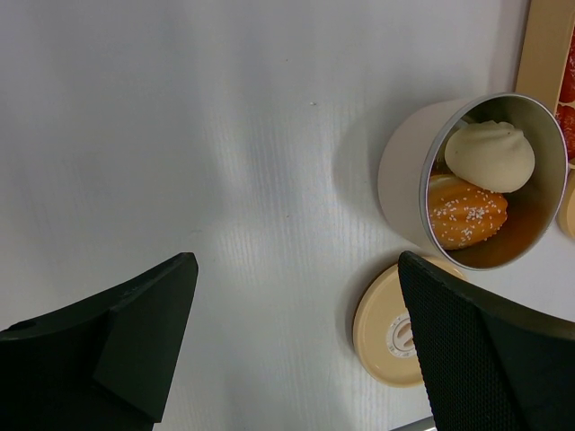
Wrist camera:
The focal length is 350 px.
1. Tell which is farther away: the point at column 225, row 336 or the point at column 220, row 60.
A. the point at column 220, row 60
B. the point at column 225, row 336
B. the point at column 225, row 336
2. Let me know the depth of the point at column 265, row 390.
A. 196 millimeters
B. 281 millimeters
B. 281 millimeters
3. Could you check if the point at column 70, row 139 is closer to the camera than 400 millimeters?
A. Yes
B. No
A. Yes
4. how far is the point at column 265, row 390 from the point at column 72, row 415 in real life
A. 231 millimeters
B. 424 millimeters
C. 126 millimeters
A. 231 millimeters
